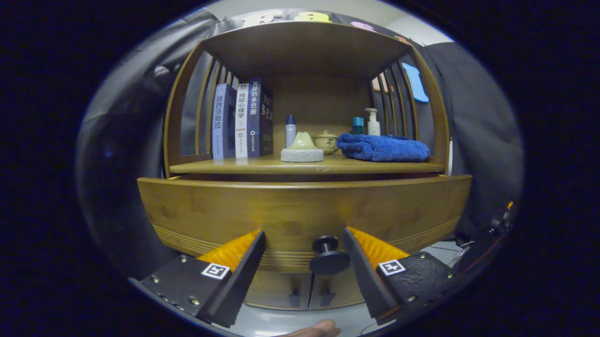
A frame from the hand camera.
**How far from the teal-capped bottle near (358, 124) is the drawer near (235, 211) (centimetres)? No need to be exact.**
Roughly 47 cm in a straight line.

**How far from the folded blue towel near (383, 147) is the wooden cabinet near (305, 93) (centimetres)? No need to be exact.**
Roughly 43 cm in a straight line.

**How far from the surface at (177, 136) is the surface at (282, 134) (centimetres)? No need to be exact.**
Roughly 37 cm in a straight line.

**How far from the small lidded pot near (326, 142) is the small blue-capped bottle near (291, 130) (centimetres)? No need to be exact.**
Roughly 11 cm in a straight line.

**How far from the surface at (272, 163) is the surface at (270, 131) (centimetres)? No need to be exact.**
Roughly 30 cm in a straight line.

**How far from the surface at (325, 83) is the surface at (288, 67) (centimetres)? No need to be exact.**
Roughly 17 cm in a straight line.

